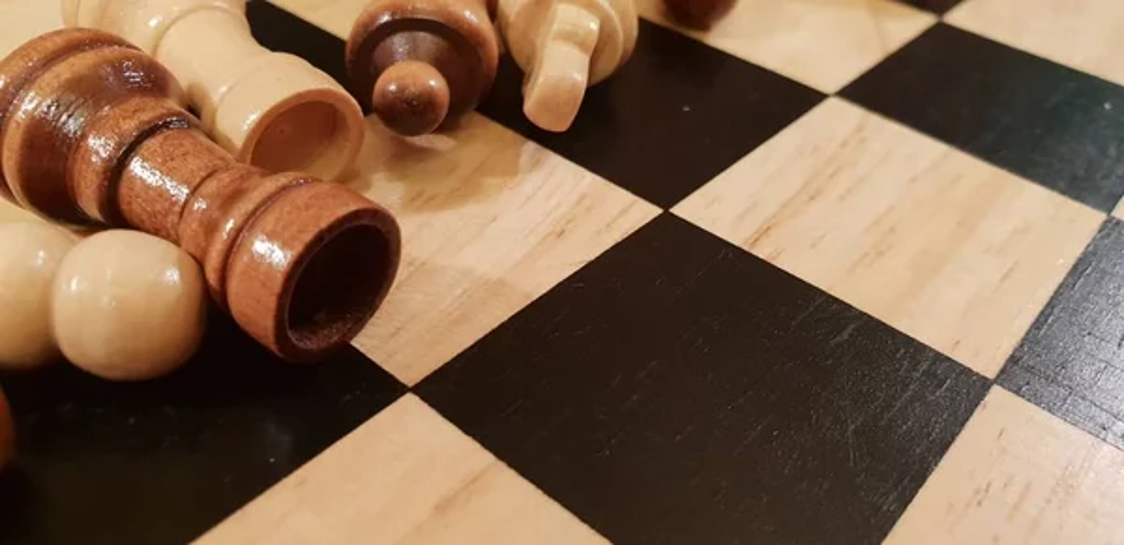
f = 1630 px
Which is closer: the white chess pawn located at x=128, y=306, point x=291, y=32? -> The white chess pawn located at x=128, y=306.
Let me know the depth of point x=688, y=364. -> About 15.9cm.
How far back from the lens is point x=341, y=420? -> About 15.1cm.
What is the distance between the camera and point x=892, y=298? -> About 16.8cm.
